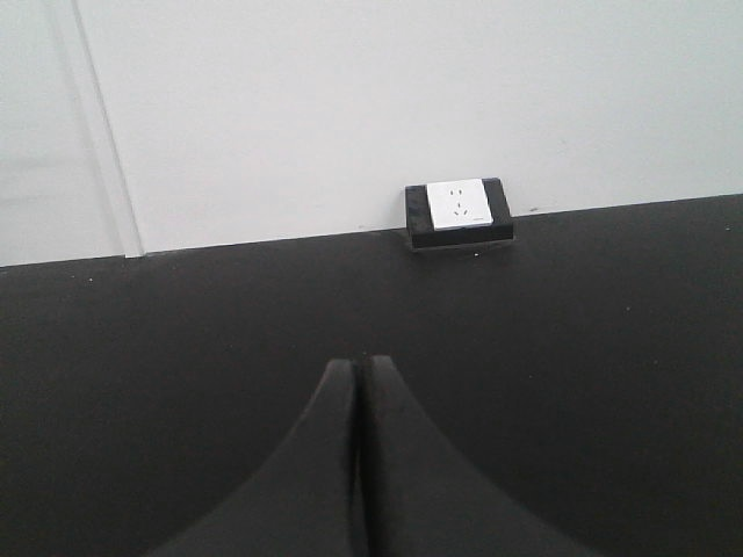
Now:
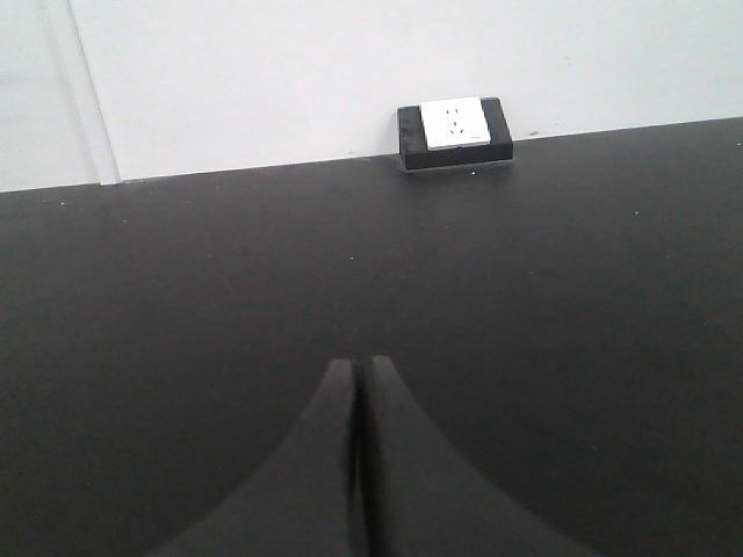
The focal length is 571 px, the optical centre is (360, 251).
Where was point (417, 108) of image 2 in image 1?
[423, 188]
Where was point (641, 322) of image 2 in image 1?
[627, 435]
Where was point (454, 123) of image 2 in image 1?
[458, 204]
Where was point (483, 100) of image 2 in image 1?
[485, 181]
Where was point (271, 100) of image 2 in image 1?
[286, 179]
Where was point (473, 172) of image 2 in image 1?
[476, 253]
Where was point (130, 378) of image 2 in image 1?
[164, 484]
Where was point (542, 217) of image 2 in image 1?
[540, 310]
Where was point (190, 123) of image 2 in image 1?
[211, 200]
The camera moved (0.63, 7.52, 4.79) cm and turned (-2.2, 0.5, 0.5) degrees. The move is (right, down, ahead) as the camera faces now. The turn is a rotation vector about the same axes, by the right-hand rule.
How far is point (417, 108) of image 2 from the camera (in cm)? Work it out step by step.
Same point in image 1: (423, 188)
Lens distortion: small
With the camera's turn undone = (423, 188) rotated by (2.2, -0.5, -0.5) degrees = (418, 165)
Disparity in y = 165 - 108 = 57 px
Pixels from centre = 165 - 251 = -86 px
Depth = (focal length * move down - pixels from centre * move ahead) / disparity = (571 * 7.52 - (-86) * 4.79) / 57 = (4293.92 - (-411.94)) / 57 = 4705.86 / 57 = 82.6 cm
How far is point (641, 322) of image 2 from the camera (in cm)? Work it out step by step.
Same point in image 1: (627, 435)
Lens distortion: small
With the camera's turn undone = (627, 435) rotated by (2.2, -0.5, -0.5) degrees = (619, 408)
Disparity in y = 408 - 322 = 86 px
Pixels from centre = 408 - 251 = 157 px
Depth = (focal length * move down - pixels from centre * move ahead) / disparity = (571 * 7.52 - 157 * 4.79) / 86 = (4293.92 - 752.03) / 86 = 3541.89 / 86 = 41.2 cm
